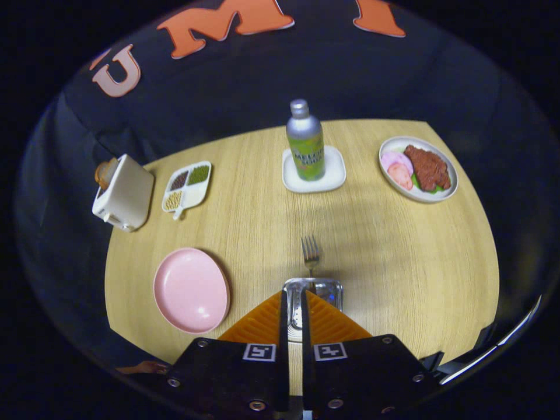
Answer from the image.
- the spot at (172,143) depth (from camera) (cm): 73.7
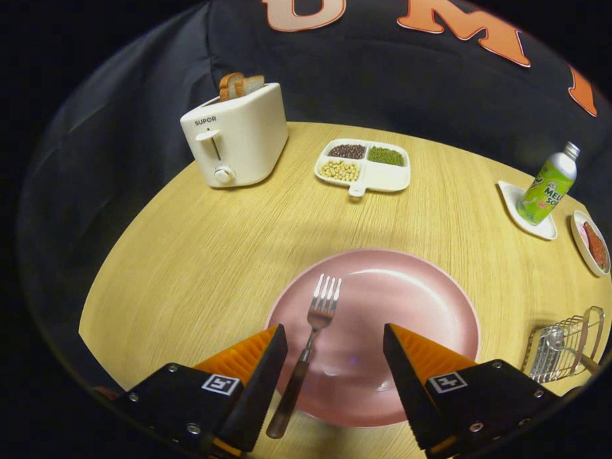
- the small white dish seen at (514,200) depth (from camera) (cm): 27.5
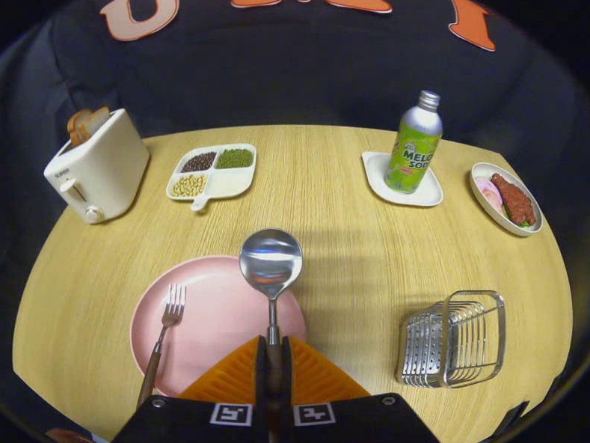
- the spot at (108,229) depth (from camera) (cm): 36.0
